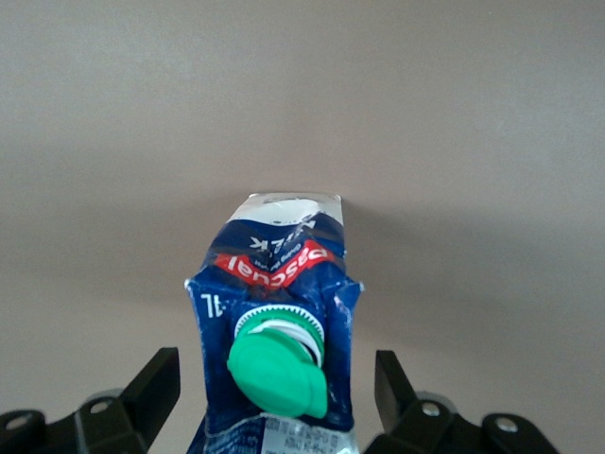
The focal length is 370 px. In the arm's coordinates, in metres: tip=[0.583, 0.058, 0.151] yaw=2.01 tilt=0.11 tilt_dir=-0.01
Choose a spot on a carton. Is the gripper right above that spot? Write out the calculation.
Carton: at (274, 284)
Spot straight below the gripper: (280, 361)
Error right in the picture ≈ 0.001 m
Error up in the picture ≈ 0.045 m
Picture right, in the arm's axes = (cos(yaw), sin(yaw)) = (cos(2.01), sin(2.01)) = (-0.425, 0.905)
Picture up, in the arm's axes = (-sin(yaw), cos(yaw)) = (-0.905, -0.425)
Move = error right * picture right + error up * picture up = 0.001 * (-0.425, 0.905) + 0.045 * (-0.905, -0.425) = (-0.041, -0.018) m
Target = tip + move = (0.583, 0.058) + (-0.041, -0.018) = (0.542, 0.040) m
Length of the move = sqrt((-0.041)^2 + (-0.018)^2) = 0.045 m
Lined up (within 0.02 m)? 0.045 >= 0.02, so no
